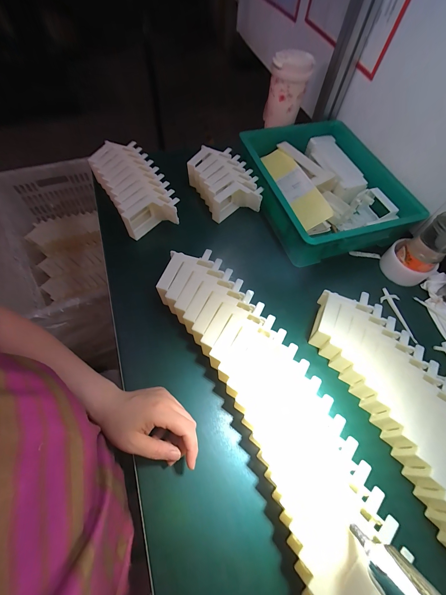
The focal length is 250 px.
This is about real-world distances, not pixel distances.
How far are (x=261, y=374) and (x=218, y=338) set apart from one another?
0.250 ft

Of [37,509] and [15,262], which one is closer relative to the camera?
[37,509]

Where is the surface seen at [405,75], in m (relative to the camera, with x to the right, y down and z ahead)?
(0.374, -0.452, 0.516)

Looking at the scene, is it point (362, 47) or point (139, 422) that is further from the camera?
point (362, 47)

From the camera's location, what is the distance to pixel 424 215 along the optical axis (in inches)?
18.88

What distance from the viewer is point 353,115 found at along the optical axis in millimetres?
623

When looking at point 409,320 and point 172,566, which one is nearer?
point 172,566

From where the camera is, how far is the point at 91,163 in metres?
0.556

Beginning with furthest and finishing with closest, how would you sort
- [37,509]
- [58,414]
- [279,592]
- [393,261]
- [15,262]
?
[15,262] > [393,261] > [279,592] > [58,414] > [37,509]

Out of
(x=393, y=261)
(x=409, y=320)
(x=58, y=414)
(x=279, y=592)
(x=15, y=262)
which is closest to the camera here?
(x=58, y=414)

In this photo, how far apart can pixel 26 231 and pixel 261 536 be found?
1.146m

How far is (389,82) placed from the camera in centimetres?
54.1

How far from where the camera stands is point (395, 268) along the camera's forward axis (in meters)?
0.510

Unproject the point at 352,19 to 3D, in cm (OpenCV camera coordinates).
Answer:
(26.2, -56.2, 51.2)

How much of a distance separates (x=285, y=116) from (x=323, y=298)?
0.510 m

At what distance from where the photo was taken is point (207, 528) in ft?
0.997

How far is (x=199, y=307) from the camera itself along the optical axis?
1.256 ft

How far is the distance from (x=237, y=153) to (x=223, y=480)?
635mm

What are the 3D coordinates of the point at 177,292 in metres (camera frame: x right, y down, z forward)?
(-0.071, -0.008, 0.394)

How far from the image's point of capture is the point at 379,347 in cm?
37.1

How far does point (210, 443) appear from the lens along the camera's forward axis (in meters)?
0.346

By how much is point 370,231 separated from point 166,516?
1.749 feet

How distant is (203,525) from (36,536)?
0.644 ft
